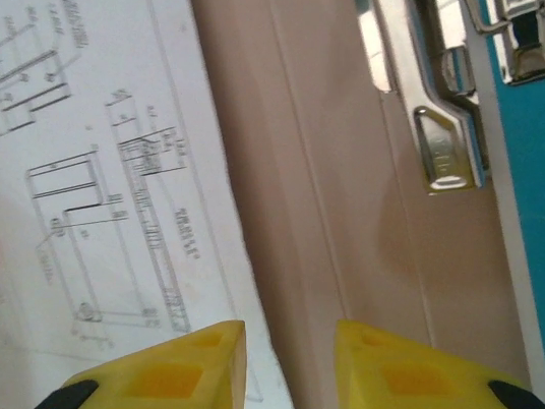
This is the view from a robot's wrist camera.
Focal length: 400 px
The distance from the camera to the metal clip seen at (439, 141) is 2.8 inches.
Seen from the camera, the point at (65, 30) lies at a depth of 4.9 inches.
The point at (387, 18) appears at a camera distance of 2.8 inches.
The 3D distance between the point at (387, 18) and the metal clip seen at (439, 141) comes to 1.0 inches.
In this image, the depth of the point at (111, 167) is roughly 5.2 inches.
The vector from the point at (65, 30) to the point at (423, 39) has a length of 4.4 inches.
The distance between the lens and the point at (229, 224) is 4.5 inches.
The distance between the camera and the point at (423, 39) comes out to 2.7 inches.
